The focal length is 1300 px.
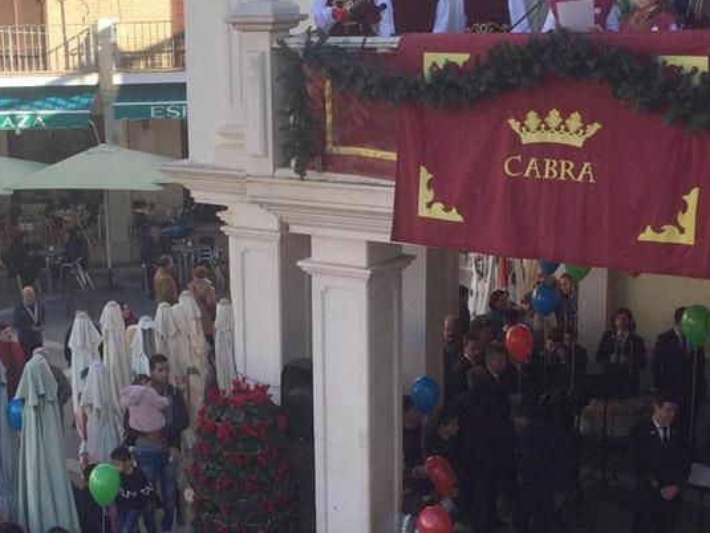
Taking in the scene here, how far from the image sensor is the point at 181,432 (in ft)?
39.1

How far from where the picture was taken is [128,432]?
11657mm

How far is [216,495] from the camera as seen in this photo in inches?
402

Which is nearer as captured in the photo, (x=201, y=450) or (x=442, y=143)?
(x=442, y=143)

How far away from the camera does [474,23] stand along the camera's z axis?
386 inches

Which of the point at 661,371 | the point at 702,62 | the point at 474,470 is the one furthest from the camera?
the point at 661,371

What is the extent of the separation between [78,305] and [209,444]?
12.3 meters

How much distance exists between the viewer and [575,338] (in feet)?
46.3

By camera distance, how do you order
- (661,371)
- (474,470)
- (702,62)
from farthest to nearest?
(661,371)
(474,470)
(702,62)

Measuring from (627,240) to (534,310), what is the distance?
6.16 meters

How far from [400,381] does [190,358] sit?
2.97 metres

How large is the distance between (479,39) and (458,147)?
0.72m

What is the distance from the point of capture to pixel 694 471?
428 inches

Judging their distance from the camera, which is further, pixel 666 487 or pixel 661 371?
pixel 661 371

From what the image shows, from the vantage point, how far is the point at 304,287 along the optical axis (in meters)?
11.6

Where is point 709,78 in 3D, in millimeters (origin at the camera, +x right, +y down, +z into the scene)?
(1931, -1034, 7497)

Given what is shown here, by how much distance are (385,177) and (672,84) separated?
2208mm

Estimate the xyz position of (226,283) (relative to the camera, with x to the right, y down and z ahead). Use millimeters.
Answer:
(-1852, 240, 18604)

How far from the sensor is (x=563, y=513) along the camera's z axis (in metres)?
12.2

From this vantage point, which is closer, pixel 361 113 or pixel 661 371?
pixel 361 113

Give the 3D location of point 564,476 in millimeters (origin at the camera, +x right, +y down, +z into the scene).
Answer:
(1775, 1806, 11448)

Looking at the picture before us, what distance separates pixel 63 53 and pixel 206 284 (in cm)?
1284

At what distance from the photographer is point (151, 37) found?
25.9 m
